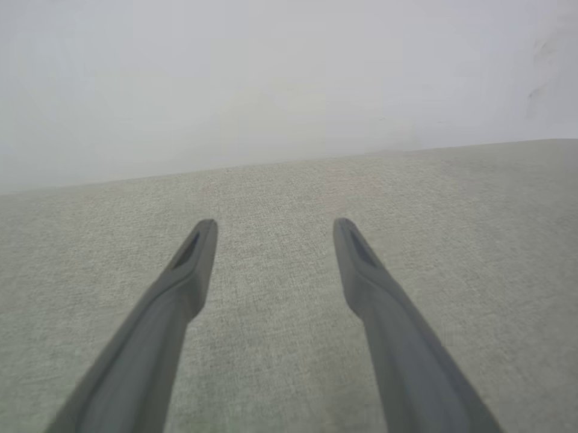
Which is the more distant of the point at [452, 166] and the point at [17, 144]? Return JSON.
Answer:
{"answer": "point at [17, 144]"}
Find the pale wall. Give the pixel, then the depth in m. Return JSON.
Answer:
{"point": [263, 77], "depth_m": 0.45}
